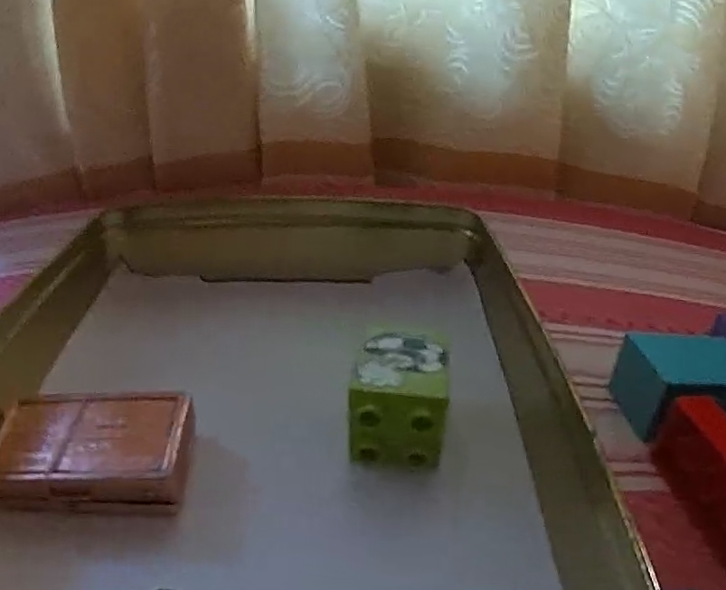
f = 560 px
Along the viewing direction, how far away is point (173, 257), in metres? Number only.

0.285

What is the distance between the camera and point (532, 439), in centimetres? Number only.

17.6

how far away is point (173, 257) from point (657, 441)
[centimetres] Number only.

24.8

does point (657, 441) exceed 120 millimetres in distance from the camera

Yes

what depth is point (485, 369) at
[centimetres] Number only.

22.4

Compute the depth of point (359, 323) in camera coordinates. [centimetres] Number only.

25.7

